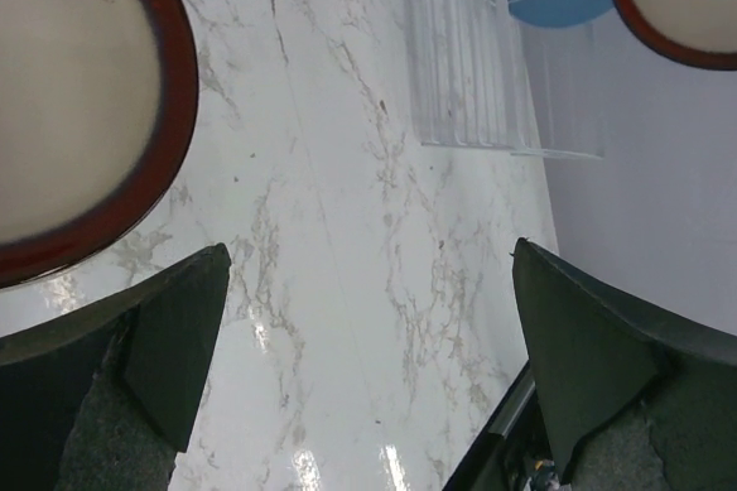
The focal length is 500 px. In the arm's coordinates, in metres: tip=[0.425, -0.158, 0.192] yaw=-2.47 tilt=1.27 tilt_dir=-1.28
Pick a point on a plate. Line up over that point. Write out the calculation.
Plate: at (81, 67)
Where the gripper would land: (113, 270)
Error right in the picture ~ -0.036 m
Error up in the picture ~ 0.096 m
Picture right, in the arm's axes = (cos(yaw), sin(yaw)) = (cos(-2.47), sin(-2.47)) = (-0.783, -0.622)
Picture up, in the arm's axes = (-sin(yaw), cos(yaw)) = (0.622, -0.783)
Move = error right * picture right + error up * picture up = -0.036 * (-0.783, -0.622) + 0.096 * (0.622, -0.783) = (0.088, -0.053) m
Target = tip + move = (0.425, -0.158) + (0.088, -0.053) = (0.513, -0.211) m
Length of the move = sqrt(0.088**2 + (-0.053)**2) = 0.103 m
Already lined up (within 0.02 m)? 0.103 >= 0.02, so no
